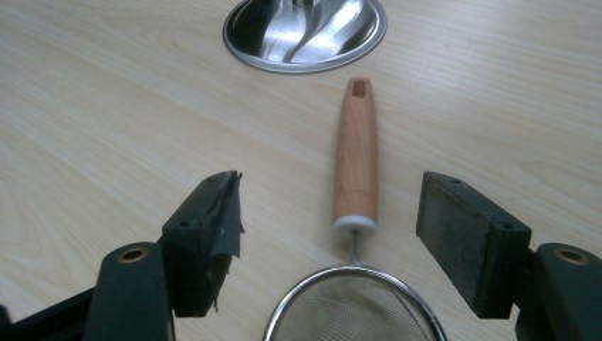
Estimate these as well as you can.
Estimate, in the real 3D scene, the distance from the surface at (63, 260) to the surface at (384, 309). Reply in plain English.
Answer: I get 17.4 cm.
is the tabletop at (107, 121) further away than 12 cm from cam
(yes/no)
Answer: Yes.
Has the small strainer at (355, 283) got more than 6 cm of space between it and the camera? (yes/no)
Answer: Yes.
